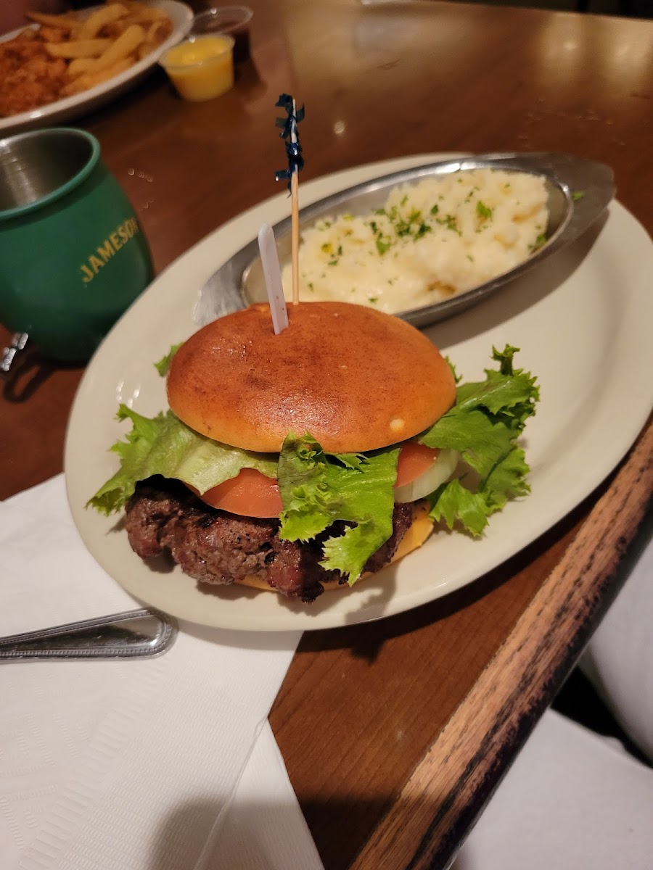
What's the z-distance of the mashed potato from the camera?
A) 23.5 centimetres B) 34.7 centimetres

B)

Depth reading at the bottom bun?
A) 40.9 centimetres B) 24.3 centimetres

B)

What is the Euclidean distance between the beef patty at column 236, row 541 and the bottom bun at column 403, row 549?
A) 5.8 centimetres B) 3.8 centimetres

A)

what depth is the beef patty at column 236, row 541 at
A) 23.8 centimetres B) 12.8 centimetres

A)

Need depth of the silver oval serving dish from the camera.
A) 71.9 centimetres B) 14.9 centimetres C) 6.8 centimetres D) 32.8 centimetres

D)

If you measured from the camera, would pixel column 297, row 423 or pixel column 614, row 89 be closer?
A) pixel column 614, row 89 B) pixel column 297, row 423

B)

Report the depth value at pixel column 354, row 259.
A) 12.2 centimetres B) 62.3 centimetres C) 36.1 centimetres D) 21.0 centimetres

C)

